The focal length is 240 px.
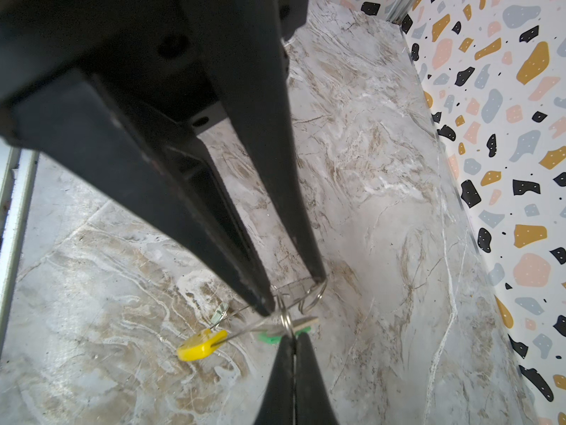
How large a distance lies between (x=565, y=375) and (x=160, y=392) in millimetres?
630

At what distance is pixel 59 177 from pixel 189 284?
189 millimetres

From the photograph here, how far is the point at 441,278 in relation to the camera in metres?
0.423

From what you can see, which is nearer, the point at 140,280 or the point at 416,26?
the point at 140,280

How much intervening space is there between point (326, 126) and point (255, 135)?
41.7 cm

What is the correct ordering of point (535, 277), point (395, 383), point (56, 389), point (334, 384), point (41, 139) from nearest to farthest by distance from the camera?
1. point (41, 139)
2. point (56, 389)
3. point (334, 384)
4. point (395, 383)
5. point (535, 277)

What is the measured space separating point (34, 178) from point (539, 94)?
775 mm

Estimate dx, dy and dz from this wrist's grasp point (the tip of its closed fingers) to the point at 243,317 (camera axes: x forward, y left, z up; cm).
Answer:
(20.7, 5.2, -7.3)

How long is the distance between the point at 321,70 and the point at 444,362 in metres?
0.548

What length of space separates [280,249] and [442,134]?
0.521 meters

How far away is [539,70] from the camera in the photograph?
40.6 centimetres

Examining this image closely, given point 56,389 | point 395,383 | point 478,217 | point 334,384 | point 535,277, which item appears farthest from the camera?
point 478,217

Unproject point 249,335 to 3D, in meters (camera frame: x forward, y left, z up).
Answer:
(0.298, 0.040, -0.142)

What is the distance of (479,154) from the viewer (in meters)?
0.500

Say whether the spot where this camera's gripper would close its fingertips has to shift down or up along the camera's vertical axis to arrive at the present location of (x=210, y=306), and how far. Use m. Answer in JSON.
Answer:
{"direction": "down", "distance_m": 0.057}

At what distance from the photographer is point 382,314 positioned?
363 millimetres

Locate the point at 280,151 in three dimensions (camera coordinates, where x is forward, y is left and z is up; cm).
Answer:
(6.5, 0.1, 1.5)

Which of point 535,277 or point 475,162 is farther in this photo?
point 475,162

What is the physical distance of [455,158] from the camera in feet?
1.804

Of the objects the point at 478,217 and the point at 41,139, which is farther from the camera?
the point at 478,217

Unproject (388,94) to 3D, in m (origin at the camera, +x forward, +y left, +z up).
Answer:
(0.541, -0.248, 0.259)

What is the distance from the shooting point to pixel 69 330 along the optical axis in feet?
0.818

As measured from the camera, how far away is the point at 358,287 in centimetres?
36.4

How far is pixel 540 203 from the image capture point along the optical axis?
0.411 metres

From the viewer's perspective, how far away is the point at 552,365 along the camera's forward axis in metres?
0.400

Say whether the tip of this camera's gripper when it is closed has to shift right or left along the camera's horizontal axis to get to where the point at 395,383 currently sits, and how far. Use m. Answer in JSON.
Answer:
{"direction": "right", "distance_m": 0.158}

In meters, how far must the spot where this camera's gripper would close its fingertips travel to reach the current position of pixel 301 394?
0.030
